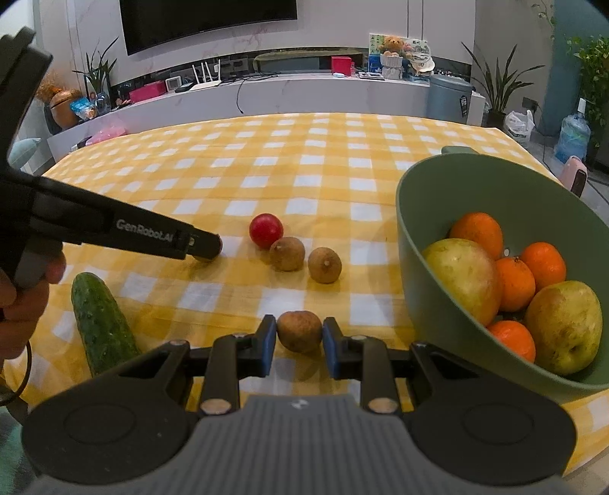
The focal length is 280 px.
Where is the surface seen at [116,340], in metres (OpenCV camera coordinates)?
(-0.113, 0.052, 0.143)

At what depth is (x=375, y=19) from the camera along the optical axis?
1.299 meters

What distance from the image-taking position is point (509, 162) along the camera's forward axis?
18.4cm

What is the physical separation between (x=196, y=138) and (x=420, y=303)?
48.7 centimetres

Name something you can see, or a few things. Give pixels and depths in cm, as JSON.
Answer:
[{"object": "green bowl", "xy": [411, 244], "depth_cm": 11.9}, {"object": "cucumber", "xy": [101, 324], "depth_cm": 14.8}]

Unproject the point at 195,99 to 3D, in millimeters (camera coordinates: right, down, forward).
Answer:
(-674, -1002, 1532)

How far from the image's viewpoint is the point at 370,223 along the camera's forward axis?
260 millimetres

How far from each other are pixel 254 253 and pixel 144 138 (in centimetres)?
49.2

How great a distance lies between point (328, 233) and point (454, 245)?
122 millimetres

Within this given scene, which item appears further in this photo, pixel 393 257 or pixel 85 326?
pixel 393 257

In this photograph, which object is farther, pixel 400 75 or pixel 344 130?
pixel 400 75

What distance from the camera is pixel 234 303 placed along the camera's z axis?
7.95 inches

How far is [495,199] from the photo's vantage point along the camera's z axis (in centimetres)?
20.1

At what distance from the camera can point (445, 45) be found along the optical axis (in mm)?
1339

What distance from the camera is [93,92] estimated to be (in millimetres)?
1556

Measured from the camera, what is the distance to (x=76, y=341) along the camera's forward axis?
174mm

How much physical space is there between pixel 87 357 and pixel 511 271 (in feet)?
0.940

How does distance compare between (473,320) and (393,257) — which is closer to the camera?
(473,320)
